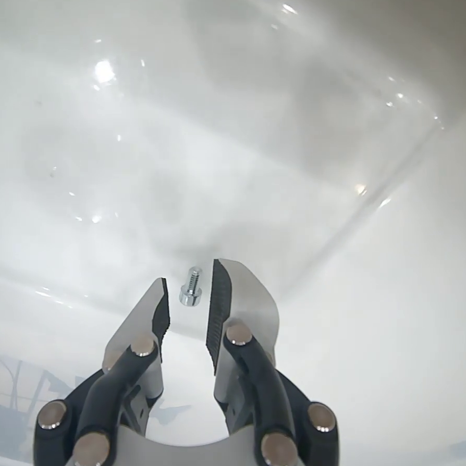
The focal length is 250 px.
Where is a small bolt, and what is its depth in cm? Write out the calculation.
Location: (191, 287)
Edges: (188, 306), (196, 267)
Span in pixels = √((196 - 188)² + (306 - 267)²) = 40 px
Physical span ≈ 2.4 cm
Distance from the camera = focal length · physical span / span in pixels = 250 · 2.4 / 40 = 15.0 cm
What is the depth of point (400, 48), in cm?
8.2
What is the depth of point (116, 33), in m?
0.085
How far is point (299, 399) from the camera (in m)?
0.074
